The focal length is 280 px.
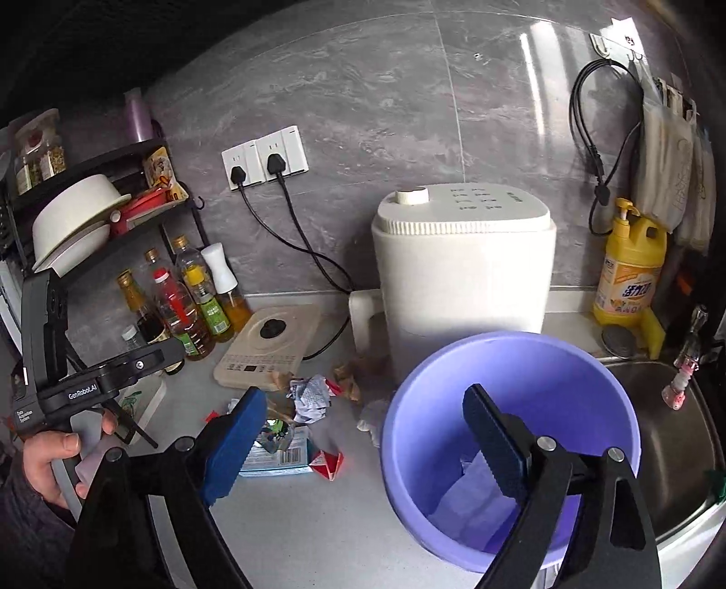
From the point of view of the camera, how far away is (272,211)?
497 millimetres

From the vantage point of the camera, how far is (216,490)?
6.3 cm

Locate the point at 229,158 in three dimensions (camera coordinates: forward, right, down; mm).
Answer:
(435, -258, -295)

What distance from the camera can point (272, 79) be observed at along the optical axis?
1.110ft

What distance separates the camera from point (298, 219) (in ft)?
1.633

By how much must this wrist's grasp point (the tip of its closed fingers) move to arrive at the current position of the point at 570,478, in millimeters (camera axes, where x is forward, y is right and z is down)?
(-80, 54, 9)

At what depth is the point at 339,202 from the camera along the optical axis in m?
0.461

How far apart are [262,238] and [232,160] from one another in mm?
177

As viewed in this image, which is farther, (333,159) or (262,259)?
(262,259)

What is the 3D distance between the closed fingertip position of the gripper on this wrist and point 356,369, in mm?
289

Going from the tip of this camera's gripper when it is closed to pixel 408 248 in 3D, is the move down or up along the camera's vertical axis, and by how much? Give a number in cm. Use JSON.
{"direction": "up", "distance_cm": 9.2}

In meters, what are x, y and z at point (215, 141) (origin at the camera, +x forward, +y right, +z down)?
(0.422, -0.295, -0.339)

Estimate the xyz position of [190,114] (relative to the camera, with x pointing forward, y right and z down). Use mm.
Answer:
(388, -360, -410)

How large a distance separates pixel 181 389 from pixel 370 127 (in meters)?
0.602

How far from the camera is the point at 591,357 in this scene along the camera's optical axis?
173 millimetres

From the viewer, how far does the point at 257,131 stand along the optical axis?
15.83 inches

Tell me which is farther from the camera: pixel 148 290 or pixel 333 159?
pixel 148 290

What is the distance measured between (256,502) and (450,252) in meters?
0.366

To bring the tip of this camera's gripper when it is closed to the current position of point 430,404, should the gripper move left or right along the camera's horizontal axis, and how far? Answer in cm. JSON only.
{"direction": "right", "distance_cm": 5.6}

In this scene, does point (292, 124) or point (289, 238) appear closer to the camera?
point (292, 124)

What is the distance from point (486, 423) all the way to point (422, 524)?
80 millimetres

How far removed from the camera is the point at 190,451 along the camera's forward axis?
0.212 ft

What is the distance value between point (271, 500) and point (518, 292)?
0.370 meters

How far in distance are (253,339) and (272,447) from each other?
27.9 centimetres

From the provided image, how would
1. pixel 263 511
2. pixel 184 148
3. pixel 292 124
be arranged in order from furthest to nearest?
pixel 184 148
pixel 292 124
pixel 263 511

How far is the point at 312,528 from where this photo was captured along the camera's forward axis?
24.3 centimetres

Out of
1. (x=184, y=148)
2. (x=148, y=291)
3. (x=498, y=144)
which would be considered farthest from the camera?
(x=148, y=291)
